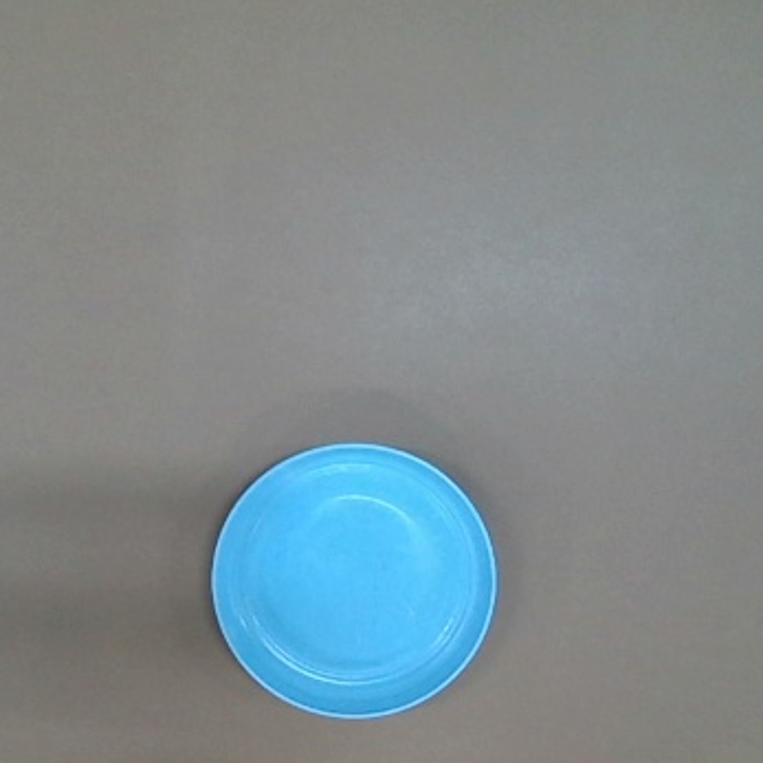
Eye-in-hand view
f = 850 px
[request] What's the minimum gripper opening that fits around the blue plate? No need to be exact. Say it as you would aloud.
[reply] eight inches
